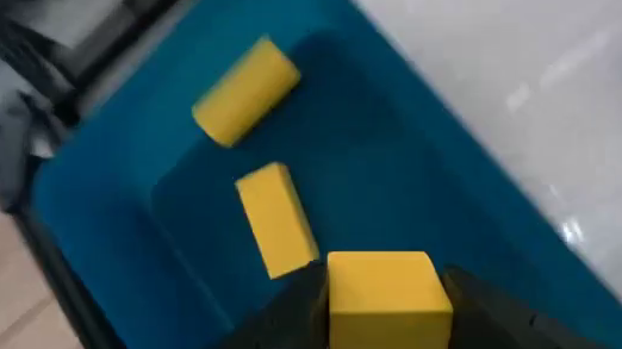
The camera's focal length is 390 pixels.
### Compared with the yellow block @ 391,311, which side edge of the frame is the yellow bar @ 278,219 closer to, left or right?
Left

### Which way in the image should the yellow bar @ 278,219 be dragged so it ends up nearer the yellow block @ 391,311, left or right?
Right

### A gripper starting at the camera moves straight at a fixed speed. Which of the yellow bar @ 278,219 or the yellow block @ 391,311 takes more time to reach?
The yellow bar

